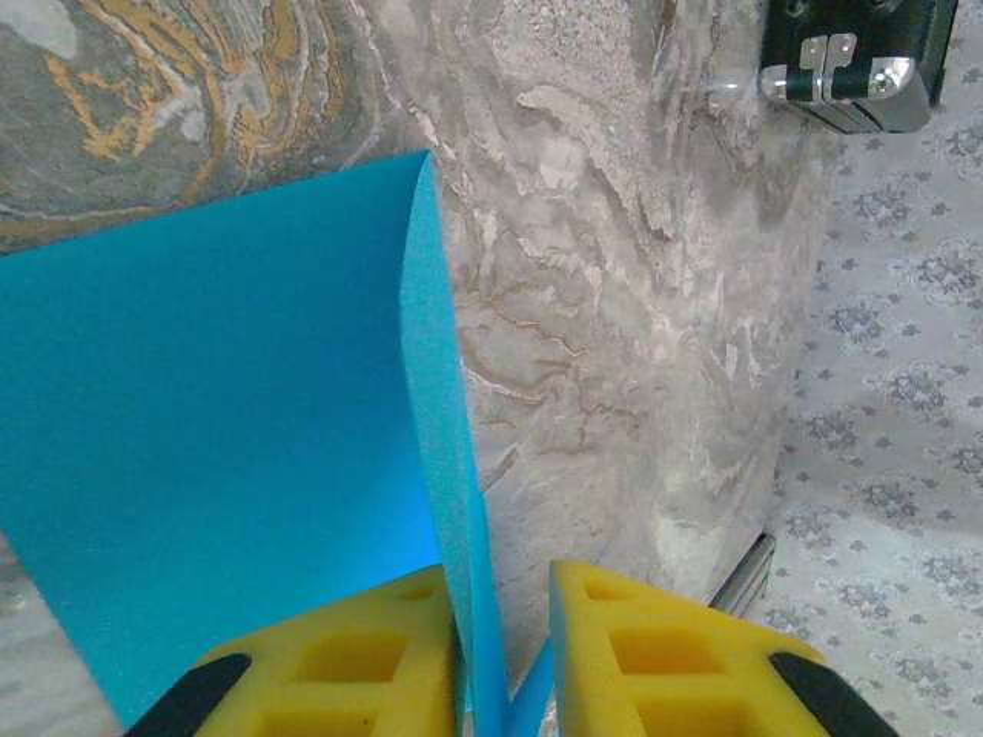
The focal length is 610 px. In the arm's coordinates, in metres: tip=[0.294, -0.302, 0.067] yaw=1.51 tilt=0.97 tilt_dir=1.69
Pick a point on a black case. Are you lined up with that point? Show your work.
Black case: at (857, 65)
Where the gripper would land if it went straight down: (322, 510)
Offset right in the picture ~ 0.271 m
Offset up in the picture ~ 0.112 m
Picture right, in the arm's axes = (cos(yaw), sin(yaw)) = (cos(1.51), sin(1.51)) = (0.061, 0.998)
Picture up, in the arm's axes = (-sin(yaw), cos(yaw)) = (-0.998, 0.061)
Move = offset right * picture right + offset up * picture up = 0.271 * (0.061, 0.998) + 0.112 * (-0.998, 0.061) = (-0.095, 0.277) m
Goal = tip + move = (0.294, -0.302) + (-0.095, 0.277) = (0.199, -0.025) m
Distance to move = sqrt((-0.095)**2 + 0.277**2) = 0.293 m
Lined up (within 0.02 m)? 0.293 >= 0.02, so no
